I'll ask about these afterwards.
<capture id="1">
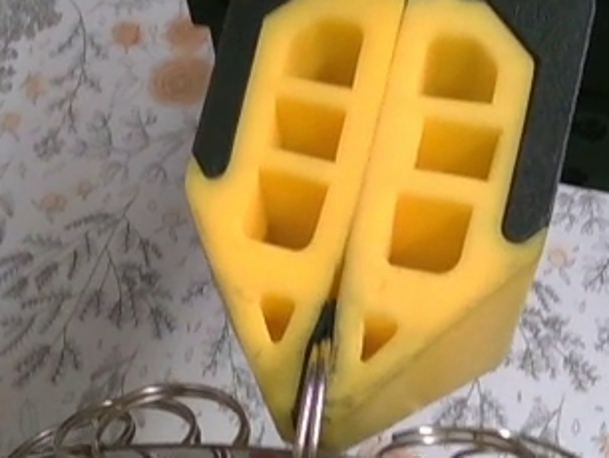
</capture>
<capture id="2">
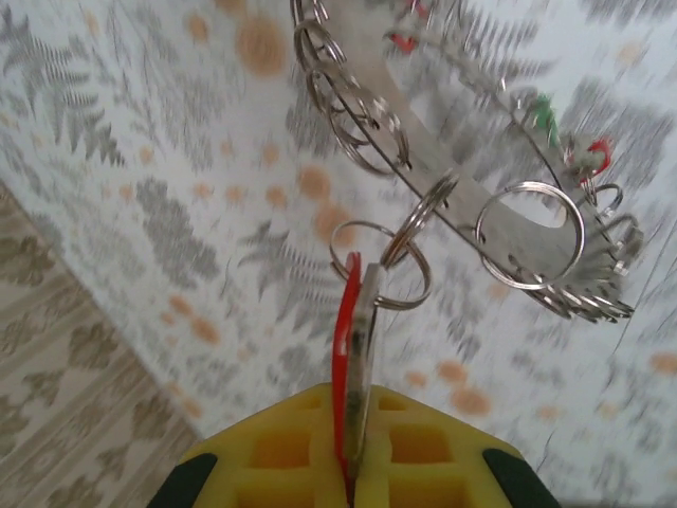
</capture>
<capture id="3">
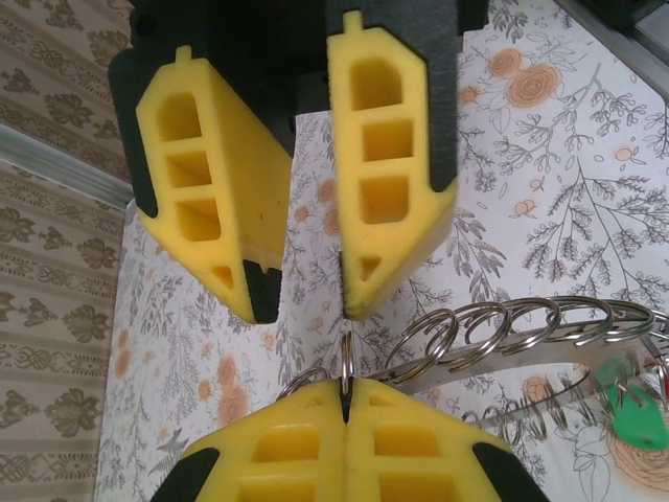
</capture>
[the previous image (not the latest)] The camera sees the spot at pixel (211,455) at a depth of 0.06 metres.
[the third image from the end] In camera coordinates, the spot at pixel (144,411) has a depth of 0.36 metres.
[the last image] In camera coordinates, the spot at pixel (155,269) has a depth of 0.62 metres.
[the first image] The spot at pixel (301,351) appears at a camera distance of 0.10 metres.
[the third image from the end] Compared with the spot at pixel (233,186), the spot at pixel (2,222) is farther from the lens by 0.31 metres.
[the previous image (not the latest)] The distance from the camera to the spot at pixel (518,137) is 0.26 metres.
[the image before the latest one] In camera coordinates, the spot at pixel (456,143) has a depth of 0.28 metres.
